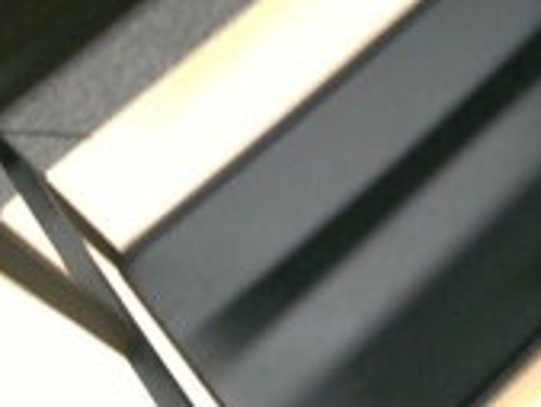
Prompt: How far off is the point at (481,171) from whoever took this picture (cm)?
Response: I'd say 46.8 cm.

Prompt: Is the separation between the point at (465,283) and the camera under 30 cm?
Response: No

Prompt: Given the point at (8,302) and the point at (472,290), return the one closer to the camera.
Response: That would be the point at (472,290).

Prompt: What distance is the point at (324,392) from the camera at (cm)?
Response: About 42.7 cm from the camera.

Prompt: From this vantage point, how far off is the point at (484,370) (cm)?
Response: Somewhere near 41.3 cm.

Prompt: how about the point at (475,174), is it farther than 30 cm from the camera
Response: Yes

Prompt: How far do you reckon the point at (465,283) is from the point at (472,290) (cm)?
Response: My estimate is 0.5 cm.

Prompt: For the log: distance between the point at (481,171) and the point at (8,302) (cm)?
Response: That's roughly 37.4 cm.

